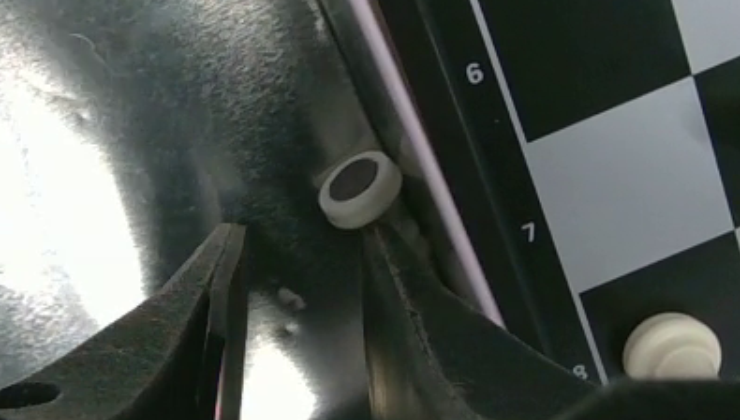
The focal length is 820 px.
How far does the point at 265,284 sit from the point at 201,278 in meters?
0.047

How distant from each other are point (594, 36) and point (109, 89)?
0.281 ft

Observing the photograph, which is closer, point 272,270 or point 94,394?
point 94,394

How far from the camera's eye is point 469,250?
5.77 inches

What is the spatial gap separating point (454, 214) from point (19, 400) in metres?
0.088

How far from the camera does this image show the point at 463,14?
13.6 centimetres

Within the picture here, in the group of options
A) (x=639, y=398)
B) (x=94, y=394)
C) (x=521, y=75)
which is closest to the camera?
(x=639, y=398)

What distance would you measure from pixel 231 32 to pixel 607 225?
0.077 metres

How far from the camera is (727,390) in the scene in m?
0.035

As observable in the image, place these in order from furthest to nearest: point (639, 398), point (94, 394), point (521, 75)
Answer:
point (521, 75) > point (94, 394) > point (639, 398)

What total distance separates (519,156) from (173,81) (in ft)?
0.208

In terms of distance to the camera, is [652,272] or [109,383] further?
[652,272]

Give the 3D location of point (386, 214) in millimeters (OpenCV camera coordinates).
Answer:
(3, 1, 149)

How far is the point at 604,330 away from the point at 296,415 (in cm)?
6.3

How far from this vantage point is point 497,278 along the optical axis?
0.153 m

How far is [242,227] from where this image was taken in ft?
0.480

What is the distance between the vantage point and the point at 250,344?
16.2cm

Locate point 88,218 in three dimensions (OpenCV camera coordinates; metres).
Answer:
(-0.053, 0.002, 0.149)

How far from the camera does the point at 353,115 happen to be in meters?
0.144

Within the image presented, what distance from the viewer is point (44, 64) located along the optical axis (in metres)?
0.138

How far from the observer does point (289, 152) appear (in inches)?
5.95

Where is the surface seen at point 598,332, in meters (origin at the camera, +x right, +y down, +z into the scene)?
(0.043, 0.023, 0.159)
